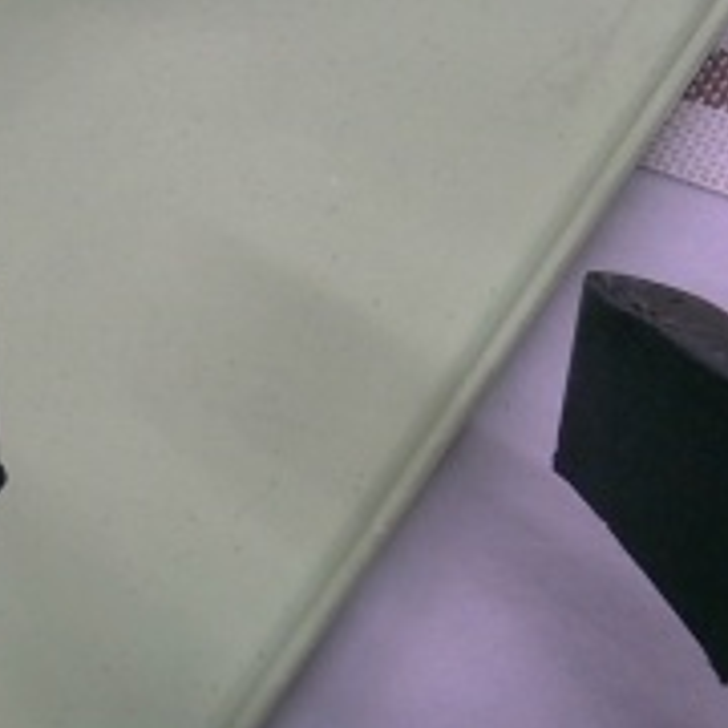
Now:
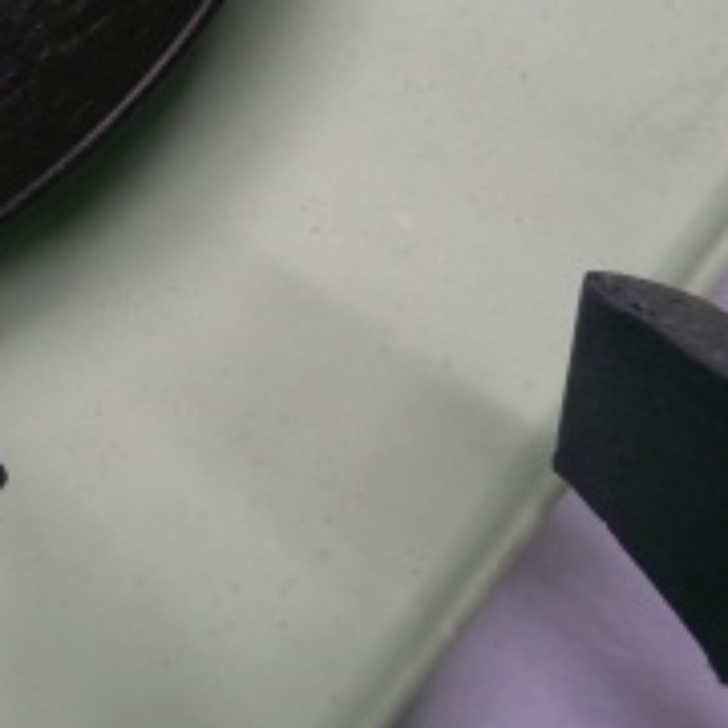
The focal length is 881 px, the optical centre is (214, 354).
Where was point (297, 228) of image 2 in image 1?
[237, 196]
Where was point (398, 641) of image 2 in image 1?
[340, 551]
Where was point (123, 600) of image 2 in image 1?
[90, 540]
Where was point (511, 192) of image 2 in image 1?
[427, 148]
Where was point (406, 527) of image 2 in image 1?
[344, 451]
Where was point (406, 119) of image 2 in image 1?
[332, 92]
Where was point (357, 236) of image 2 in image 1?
[292, 198]
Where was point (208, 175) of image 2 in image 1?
[155, 156]
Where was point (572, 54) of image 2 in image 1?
[477, 24]
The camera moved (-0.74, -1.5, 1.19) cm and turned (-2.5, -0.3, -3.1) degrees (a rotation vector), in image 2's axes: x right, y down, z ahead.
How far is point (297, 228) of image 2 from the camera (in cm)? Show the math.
Same point in image 1: (237, 196)
Lens distortion: small
With the camera's turn undone = (237, 196) rotated by (2.5, 0.3, 3.1) degrees = (251, 158)
Shift in y = 158 − 228 = -70 px
Pixels from centre = 158 − 354 = -196 px
Depth = (focal length × move down − pixels from centre × move ahead) / shift = (881 × (-1.5) − (-196) × 1.19) / (-70) = (-1321.5 − (-233.24)) / (-70) = -1088.26 / (-70) = 15.5 cm
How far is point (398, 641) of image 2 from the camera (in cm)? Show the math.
Same point in image 1: (340, 551)
Lens distortion: small
With the camera's turn undone = (340, 551) rotated by (2.5, 0.3, 3.1) degrees = (334, 518)
Shift in y = 518 − 641 = -123 px
Pixels from centre = 518 − 354 = 164 px
Depth = (focal length × move down − pixels from centre × move ahead) / shift = (881 × (-1.5) − 164 × 1.19) / (-123) = (-1321.5 − 195.16) / (-123) = -1516.66 / (-123) = 12.3 cm
